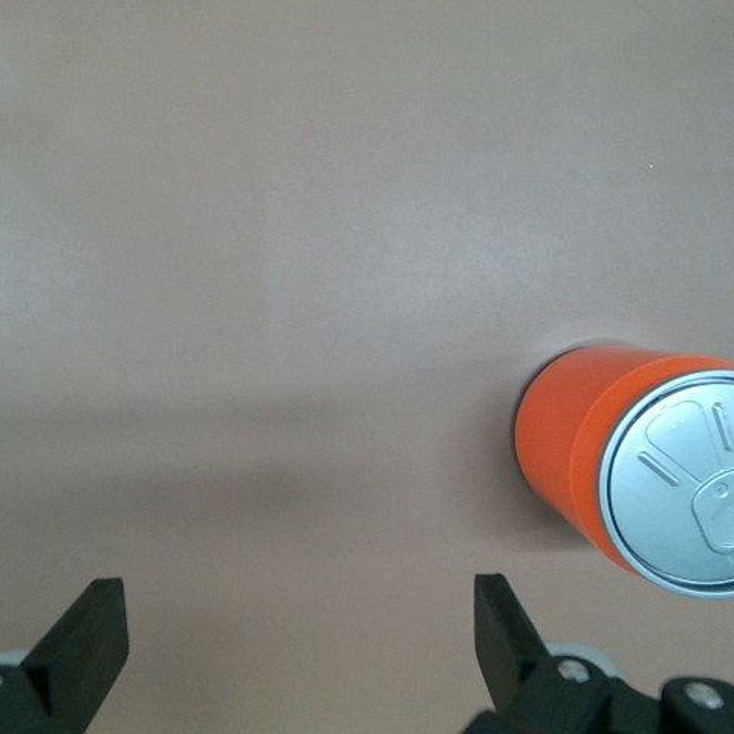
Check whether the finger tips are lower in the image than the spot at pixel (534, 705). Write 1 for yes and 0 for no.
0
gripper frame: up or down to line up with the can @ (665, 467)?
down
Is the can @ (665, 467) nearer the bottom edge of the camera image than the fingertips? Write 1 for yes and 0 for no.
0
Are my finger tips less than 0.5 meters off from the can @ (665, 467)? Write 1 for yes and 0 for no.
1
